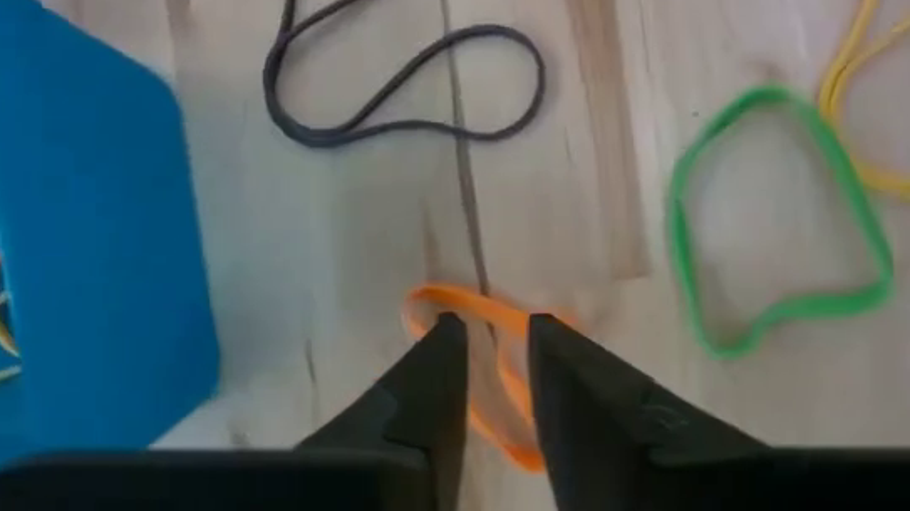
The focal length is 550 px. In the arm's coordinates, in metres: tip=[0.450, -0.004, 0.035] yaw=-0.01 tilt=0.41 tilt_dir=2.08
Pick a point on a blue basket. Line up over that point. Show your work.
Blue basket: pixel (61, 237)
Going straight down, the gripper lands at: (517, 312)
Error right in the picture ≈ -0.093 m
Error up in the picture ≈ 0.020 m
Picture right, in the arm's axes = (cos(yaw), sin(yaw)) = (cos(-0.01), sin(-0.01)) = (1.000, -0.010)
Picture up, in the arm's axes = (-sin(yaw), cos(yaw)) = (0.010, 1.000)
Move = error right · picture right + error up · picture up = -0.093 · (1.000, -0.010) + 0.020 · (0.010, 1.000) = (-0.093, 0.021) m
Target = tip + move = (0.450, -0.004) + (-0.093, 0.021) = (0.357, 0.017) m
Length of the move = √((-0.093)² + 0.021²) = 0.095 m
Lined up before moving (within 0.02 m)? 0.095 ≥ 0.02, so no
